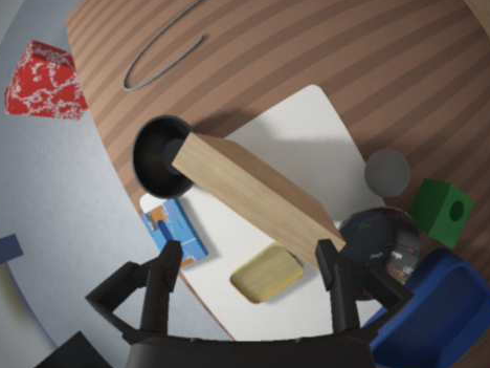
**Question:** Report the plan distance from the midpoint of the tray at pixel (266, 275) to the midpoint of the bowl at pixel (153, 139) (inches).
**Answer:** ~8.0 in

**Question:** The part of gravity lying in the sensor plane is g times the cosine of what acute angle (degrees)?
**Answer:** ~76°

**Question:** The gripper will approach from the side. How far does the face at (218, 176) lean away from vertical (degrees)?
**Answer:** ~90°

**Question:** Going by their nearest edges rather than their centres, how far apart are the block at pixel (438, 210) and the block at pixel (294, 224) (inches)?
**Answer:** ~5.0 in

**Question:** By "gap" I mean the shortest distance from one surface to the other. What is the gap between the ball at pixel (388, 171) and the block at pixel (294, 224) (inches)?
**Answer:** ~2.3 in

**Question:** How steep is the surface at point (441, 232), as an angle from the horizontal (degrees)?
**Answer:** ~0°

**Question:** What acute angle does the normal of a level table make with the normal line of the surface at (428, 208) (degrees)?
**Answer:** ~90°

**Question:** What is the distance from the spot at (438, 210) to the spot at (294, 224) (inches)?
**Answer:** ~7.5 in

